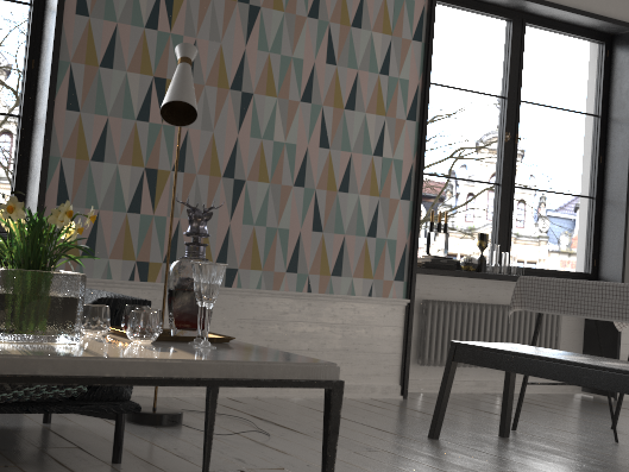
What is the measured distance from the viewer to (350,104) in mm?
6178

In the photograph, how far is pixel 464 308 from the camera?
6872 millimetres

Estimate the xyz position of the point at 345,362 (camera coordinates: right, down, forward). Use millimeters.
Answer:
(180, 734, 6181)

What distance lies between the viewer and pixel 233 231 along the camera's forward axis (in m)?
5.80

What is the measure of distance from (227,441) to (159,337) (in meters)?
1.60

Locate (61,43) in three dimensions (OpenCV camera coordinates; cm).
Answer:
(-128, -97, 528)

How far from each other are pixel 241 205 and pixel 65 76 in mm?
1191

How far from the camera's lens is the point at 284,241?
19.6ft

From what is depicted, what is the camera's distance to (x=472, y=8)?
6.88 m

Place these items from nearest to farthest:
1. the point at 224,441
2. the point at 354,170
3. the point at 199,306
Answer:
1. the point at 199,306
2. the point at 224,441
3. the point at 354,170

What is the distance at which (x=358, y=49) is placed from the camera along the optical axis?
620 cm

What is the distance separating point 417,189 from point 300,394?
143 cm

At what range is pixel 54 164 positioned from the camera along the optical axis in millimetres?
5277

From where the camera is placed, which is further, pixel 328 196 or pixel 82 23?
pixel 328 196

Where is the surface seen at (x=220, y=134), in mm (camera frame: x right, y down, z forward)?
(-515, -555, 5747)

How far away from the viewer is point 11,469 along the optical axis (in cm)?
352

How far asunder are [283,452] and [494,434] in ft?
4.57

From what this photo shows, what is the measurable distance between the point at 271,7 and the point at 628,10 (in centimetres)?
287

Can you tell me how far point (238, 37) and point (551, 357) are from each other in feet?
8.44

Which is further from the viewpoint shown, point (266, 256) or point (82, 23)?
point (266, 256)

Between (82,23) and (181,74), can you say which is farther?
(82,23)

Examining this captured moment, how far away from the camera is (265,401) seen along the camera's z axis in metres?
5.74

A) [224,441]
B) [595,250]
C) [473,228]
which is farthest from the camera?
[473,228]
